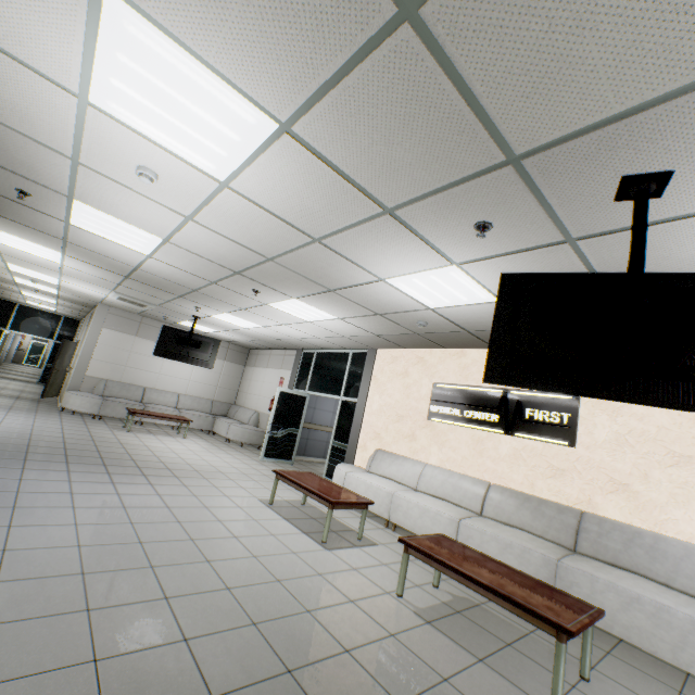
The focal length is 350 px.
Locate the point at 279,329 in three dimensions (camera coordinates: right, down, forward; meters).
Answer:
(-1.66, -0.44, 8.52)

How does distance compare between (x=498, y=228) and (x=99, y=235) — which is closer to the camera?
(x=498, y=228)

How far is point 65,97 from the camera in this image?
2352 mm

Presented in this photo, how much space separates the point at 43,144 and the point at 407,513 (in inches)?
239

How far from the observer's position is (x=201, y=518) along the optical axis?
171 inches

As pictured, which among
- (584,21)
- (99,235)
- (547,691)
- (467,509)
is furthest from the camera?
(467,509)

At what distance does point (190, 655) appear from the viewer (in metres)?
2.15

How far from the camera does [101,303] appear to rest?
10.6 metres

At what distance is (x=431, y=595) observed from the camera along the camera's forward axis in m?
3.66

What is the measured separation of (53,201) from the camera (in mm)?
4047

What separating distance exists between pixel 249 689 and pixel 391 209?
332 centimetres

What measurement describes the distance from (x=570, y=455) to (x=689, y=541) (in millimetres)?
1356

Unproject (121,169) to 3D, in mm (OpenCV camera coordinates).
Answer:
(-2007, -1574, 3080)

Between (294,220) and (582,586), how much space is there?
4.75 metres

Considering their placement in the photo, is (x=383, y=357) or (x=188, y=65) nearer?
(x=188, y=65)

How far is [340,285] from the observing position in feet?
15.3

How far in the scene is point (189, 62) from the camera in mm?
1890

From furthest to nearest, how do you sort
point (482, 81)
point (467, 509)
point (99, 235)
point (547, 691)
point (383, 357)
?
point (383, 357), point (467, 509), point (99, 235), point (547, 691), point (482, 81)

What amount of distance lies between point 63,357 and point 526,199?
14.8m

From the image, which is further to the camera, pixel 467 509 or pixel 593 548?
pixel 467 509

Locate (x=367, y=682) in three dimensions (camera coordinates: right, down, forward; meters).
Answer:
(0.13, 2.17, 2.25)

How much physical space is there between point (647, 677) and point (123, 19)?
237 inches

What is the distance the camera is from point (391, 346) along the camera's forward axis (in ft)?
25.3
